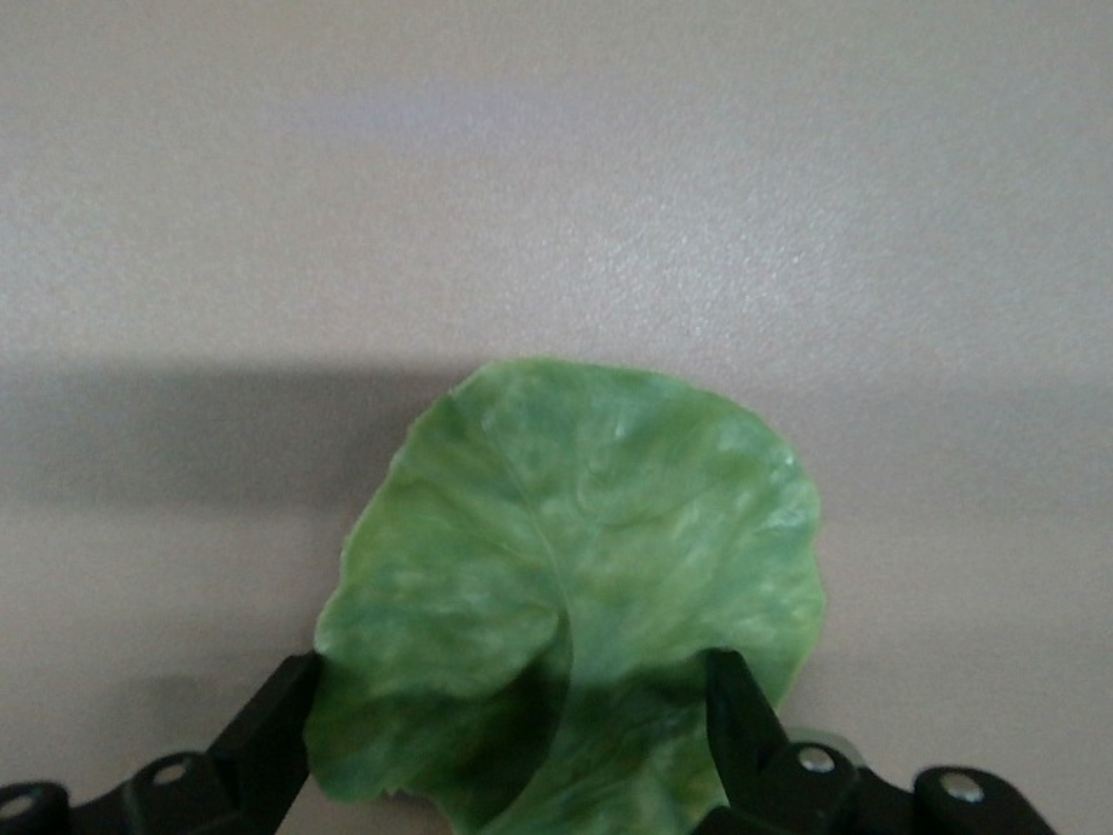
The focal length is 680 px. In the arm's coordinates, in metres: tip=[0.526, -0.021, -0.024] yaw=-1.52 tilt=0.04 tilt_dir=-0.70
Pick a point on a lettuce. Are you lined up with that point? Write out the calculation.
Lettuce: at (576, 592)
Spot straight below the gripper: (515, 665)
Offset right in the picture ~ 0.012 m
Offset up in the picture ~ 0.028 m
Picture right, in the arm's axes = (cos(yaw), sin(yaw)) = (cos(-1.52), sin(-1.52)) = (0.051, -0.999)
Picture up, in the arm's axes = (-sin(yaw), cos(yaw)) = (0.999, 0.051)
Move = offset right * picture right + offset up * picture up = 0.012 * (0.051, -0.999) + 0.028 * (0.999, 0.051) = (0.029, -0.011) m
Goal = tip + move = (0.526, -0.021) + (0.029, -0.011) = (0.555, -0.032) m
Distance to move = sqrt(0.029**2 + (-0.011)**2) = 0.031 m
Lined up (within 0.02 m)? 0.031 >= 0.02, so no
